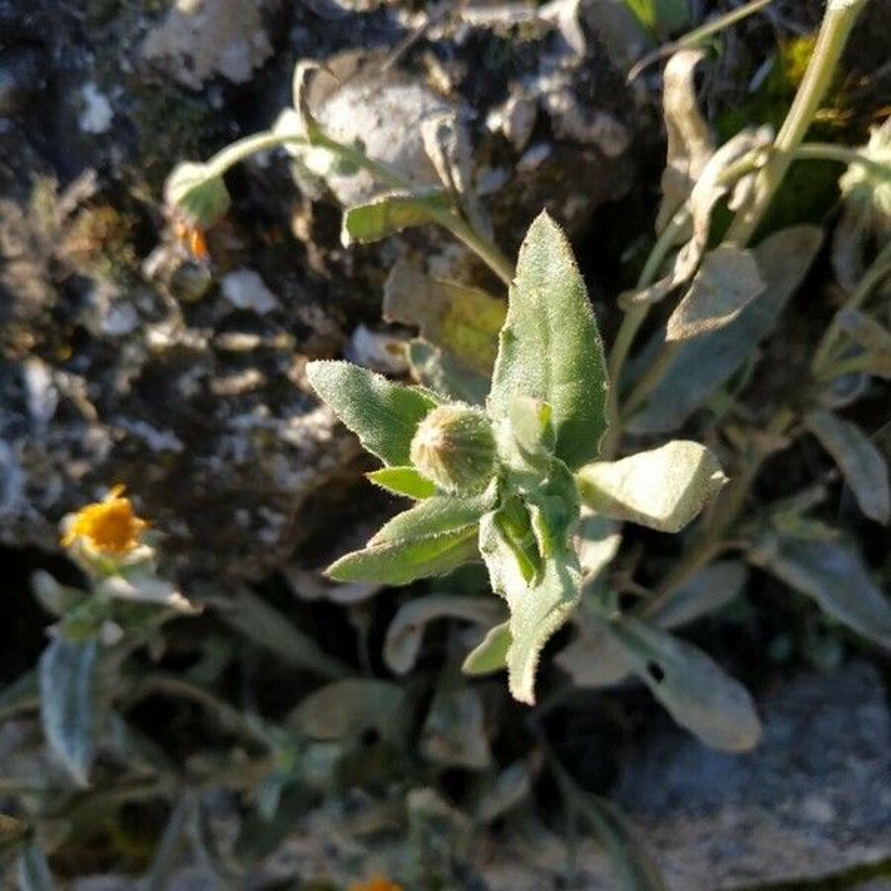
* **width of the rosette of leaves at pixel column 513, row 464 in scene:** 5 cm.
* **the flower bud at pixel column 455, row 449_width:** 1 cm.
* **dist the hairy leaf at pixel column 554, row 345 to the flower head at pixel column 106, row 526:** 10 cm.
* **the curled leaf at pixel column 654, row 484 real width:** 1 cm.
